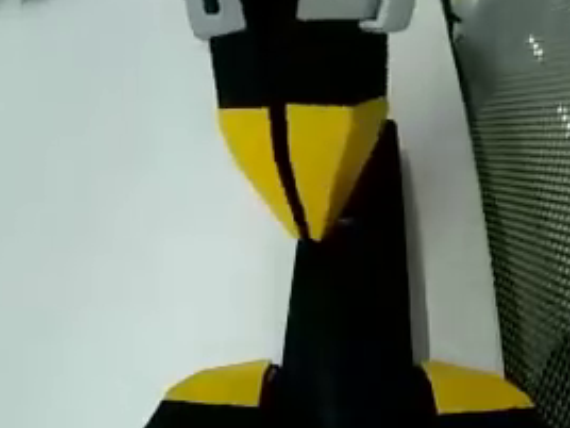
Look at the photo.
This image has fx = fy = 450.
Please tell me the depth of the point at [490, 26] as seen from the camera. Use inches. 9.3
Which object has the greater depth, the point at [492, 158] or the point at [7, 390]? point at [492, 158]
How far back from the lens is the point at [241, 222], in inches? 7.3
